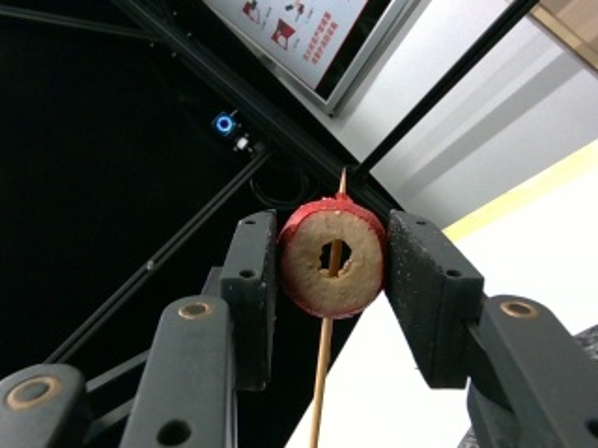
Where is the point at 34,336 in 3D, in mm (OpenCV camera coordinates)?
(-746, 320, 1140)

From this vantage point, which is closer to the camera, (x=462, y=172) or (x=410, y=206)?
(x=462, y=172)

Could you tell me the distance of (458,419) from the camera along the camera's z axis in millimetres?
268

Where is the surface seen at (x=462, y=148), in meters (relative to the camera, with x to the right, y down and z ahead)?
(0.609, -0.282, 1.505)

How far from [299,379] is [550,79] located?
4.056 ft

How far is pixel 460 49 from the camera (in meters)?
1.306

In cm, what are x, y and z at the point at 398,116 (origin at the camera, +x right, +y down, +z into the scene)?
(38.8, -41.6, 156.9)

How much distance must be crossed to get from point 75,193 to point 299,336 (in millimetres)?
876

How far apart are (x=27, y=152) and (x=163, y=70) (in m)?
0.573

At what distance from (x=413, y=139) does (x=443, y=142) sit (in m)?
0.117

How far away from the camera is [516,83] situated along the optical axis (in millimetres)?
1274

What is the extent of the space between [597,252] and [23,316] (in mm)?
1334

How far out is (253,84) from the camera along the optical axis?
1589 millimetres

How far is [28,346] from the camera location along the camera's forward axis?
3.703 ft

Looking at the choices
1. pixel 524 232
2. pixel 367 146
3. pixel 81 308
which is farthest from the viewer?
pixel 367 146

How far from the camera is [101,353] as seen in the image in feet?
3.887

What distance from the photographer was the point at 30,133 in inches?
50.52

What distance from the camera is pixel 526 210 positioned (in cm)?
39.9

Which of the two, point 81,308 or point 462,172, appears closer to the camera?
point 81,308

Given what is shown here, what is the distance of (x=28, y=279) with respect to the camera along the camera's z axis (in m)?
1.172

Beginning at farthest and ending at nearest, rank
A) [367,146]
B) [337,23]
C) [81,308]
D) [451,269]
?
[367,146] > [337,23] > [81,308] > [451,269]

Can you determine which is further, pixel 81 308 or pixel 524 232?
pixel 81 308

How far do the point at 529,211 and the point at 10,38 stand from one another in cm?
164.0
